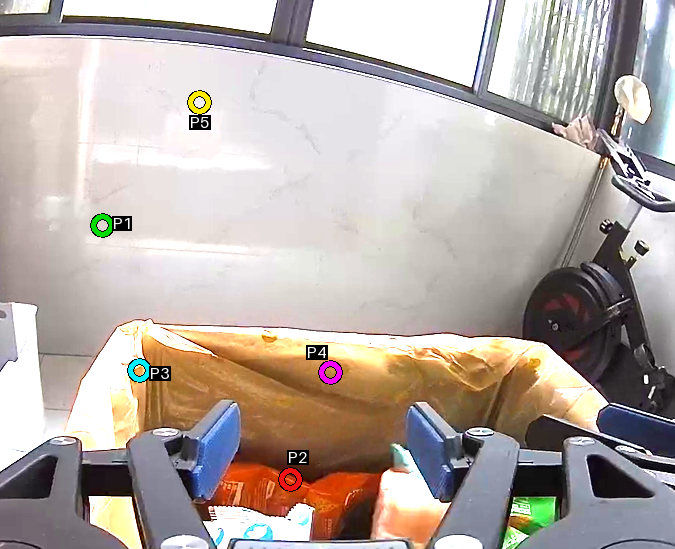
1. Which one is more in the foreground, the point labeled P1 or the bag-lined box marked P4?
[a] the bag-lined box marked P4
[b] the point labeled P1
[a]
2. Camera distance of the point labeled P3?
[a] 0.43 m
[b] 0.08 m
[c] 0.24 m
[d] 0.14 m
[c]
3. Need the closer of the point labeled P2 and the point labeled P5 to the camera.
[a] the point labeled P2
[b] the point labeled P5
[a]
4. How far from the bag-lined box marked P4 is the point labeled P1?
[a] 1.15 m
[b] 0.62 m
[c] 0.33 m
[a]
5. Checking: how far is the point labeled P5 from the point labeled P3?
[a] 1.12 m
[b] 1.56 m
[a]
